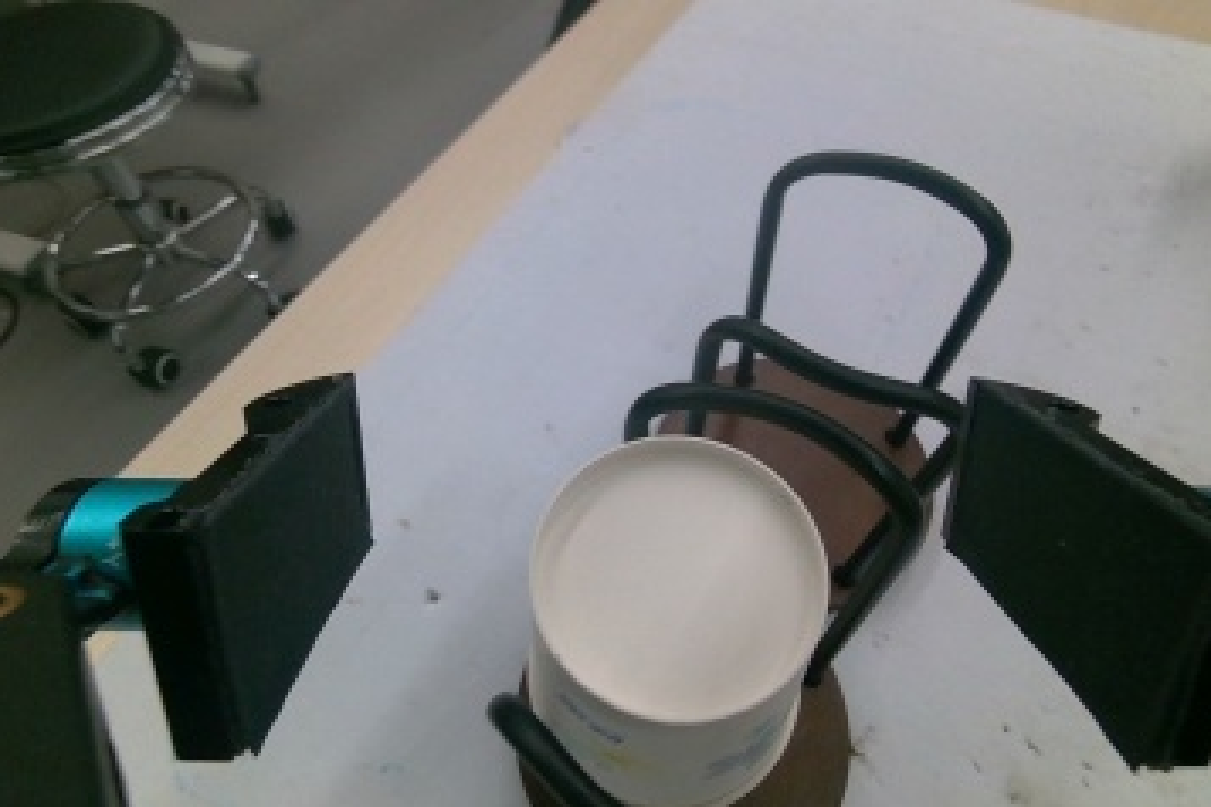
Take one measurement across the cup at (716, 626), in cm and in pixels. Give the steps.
Physical size ≈ 4.9 cm
Edge pixels: (535, 621), (823, 629)
Size in pixels = √((823 - 535)² + (629 - 621)²) = 288 px
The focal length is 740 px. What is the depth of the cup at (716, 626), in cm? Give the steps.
Distance from the camera = focal length · physical size / size in pixels = 740 · 4.9 / 288 = 12.6 cm
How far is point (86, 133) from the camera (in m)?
0.816
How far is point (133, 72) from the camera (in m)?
0.842
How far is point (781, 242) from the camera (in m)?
0.367
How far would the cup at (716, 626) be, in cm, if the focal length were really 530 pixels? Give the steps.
Distance from the camera = focal length · physical size / size in pixels = 530 · 4.9 / 288 = 9.0 cm
